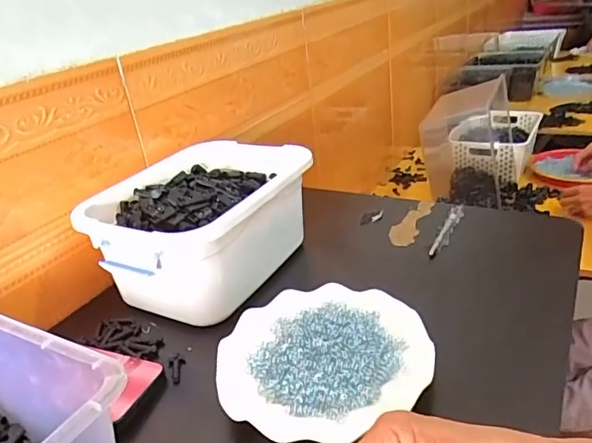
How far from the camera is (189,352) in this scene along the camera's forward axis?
49.0cm

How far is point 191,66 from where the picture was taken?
0.678m

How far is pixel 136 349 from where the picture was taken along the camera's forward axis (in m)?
0.491

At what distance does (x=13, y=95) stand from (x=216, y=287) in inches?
10.73

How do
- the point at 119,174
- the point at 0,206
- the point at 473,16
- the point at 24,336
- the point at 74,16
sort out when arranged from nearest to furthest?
the point at 24,336
the point at 0,206
the point at 119,174
the point at 74,16
the point at 473,16

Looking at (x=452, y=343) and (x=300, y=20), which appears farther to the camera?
(x=300, y=20)

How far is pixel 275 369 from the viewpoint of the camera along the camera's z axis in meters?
0.431

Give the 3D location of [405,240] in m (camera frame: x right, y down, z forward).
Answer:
(0.137, 0.023, 0.618)

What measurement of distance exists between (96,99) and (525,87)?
62.68 inches

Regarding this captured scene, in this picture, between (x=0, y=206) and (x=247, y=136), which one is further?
(x=247, y=136)

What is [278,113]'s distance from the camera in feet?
2.877

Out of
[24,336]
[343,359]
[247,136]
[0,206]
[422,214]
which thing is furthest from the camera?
[247,136]

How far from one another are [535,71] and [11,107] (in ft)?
5.660

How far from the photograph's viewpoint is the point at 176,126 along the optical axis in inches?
26.59

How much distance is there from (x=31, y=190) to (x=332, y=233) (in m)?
0.357

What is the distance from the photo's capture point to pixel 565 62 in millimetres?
2014

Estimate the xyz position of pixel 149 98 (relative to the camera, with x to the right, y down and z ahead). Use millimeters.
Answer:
(-185, -156, 626)

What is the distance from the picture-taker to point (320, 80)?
97.0cm

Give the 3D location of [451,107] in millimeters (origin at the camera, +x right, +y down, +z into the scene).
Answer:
(343, -251, 1092)

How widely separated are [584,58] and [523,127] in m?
0.968

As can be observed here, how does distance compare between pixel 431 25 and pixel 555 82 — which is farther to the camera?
pixel 555 82

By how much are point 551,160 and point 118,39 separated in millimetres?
1269

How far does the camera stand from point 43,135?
1.689 feet
